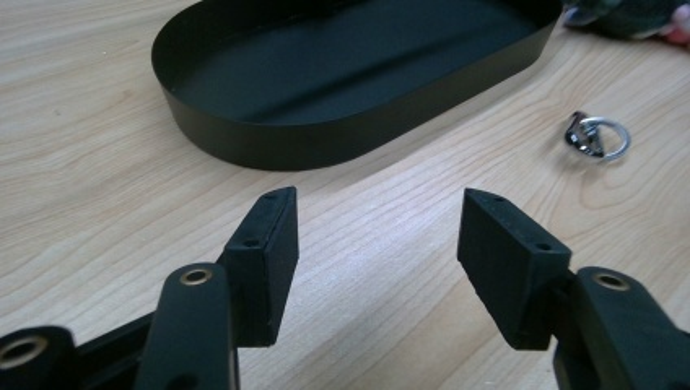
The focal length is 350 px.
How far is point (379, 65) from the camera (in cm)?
24.1
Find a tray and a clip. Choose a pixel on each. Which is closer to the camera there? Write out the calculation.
Tray: at (269, 134), depth ≈ 16.2 cm
Clip: at (598, 135), depth ≈ 19.3 cm
Depths: 16.2 < 19.3
Closer: tray
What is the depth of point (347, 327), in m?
0.13
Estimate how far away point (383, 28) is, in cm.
27.5
